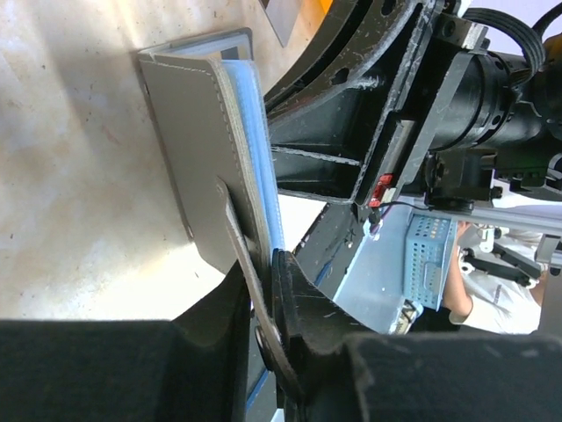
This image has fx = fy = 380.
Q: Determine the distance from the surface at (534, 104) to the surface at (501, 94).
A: Best guess: 16 millimetres.
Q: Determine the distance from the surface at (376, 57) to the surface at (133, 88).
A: Best guess: 103 millimetres.
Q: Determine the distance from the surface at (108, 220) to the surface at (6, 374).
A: Best guess: 140 millimetres.
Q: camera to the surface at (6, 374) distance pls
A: About 30 millimetres.
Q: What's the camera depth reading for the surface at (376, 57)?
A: It's 156 millimetres away.
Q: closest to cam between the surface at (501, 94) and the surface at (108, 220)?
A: Looks like the surface at (108, 220).
